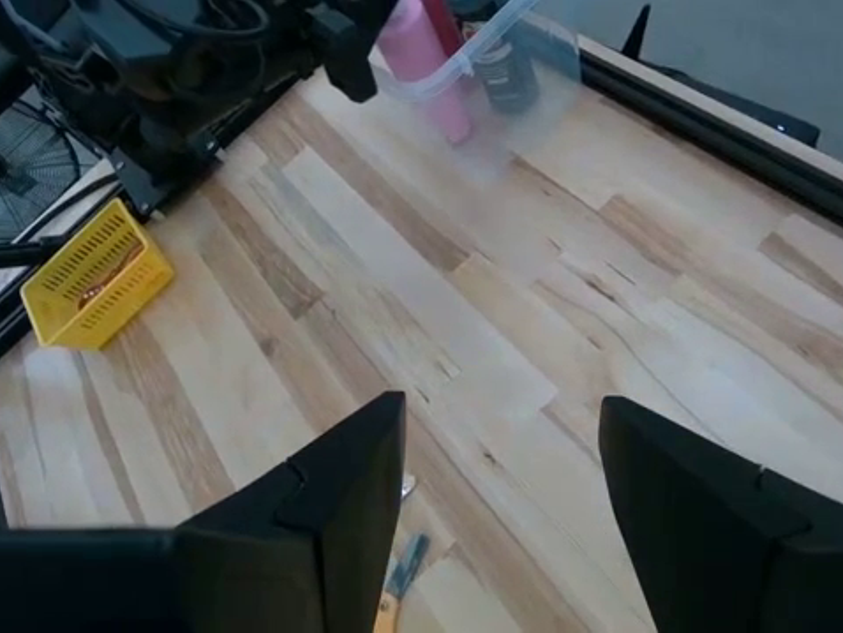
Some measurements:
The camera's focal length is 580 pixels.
Tell me if the perforated yellow plastic basket is wider than 10 centimetres. Yes.
From the camera, how far is the perforated yellow plastic basket? Round it. Don't use digits. Sixty centimetres.
